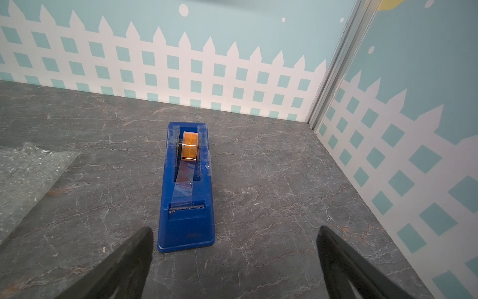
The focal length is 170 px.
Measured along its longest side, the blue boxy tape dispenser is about 15.8 centimetres.
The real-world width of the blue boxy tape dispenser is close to 5.2 centimetres.
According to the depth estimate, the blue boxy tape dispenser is 16.6 centimetres from the camera.
